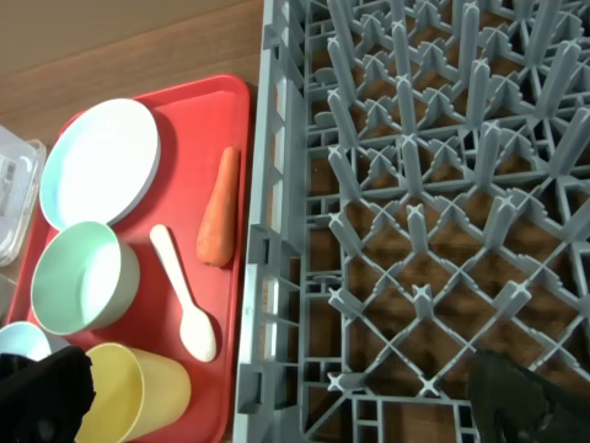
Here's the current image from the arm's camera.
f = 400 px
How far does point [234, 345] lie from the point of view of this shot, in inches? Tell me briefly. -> The estimated depth of point [234, 345] from the camera is 13.9 in.
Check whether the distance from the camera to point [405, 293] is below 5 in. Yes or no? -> No
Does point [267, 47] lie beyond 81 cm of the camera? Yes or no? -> No
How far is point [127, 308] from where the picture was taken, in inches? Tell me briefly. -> Point [127, 308] lies at roughly 15.8 in from the camera.
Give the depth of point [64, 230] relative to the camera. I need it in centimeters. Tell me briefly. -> Point [64, 230] lies at roughly 41.7 cm from the camera.
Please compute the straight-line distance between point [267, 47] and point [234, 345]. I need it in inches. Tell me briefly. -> The distance of point [267, 47] from point [234, 345] is about 10.3 in.
